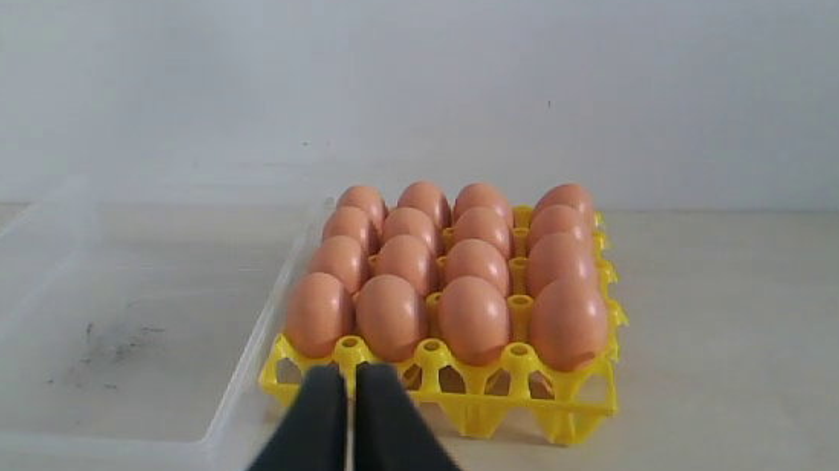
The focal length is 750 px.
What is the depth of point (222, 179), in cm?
75.1
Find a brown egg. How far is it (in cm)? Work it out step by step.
Position in the image: (393, 317)
Edge pixels: (362, 289), (416, 343)
Size in pixels = sqrt((416 - 362)^2 + (343 - 289)^2) = 76 px
Physical size: about 4.7 cm
Distance from the camera = focal length * physical size / size in pixels = 750 * 4.7 / 76 = 46.4 cm
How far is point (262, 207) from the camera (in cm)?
75.4
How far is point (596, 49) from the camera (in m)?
0.616
